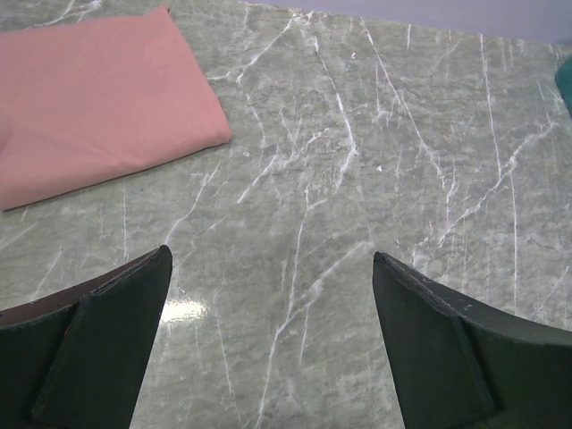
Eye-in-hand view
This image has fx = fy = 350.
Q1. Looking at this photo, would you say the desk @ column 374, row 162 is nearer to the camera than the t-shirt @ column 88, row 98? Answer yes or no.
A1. No

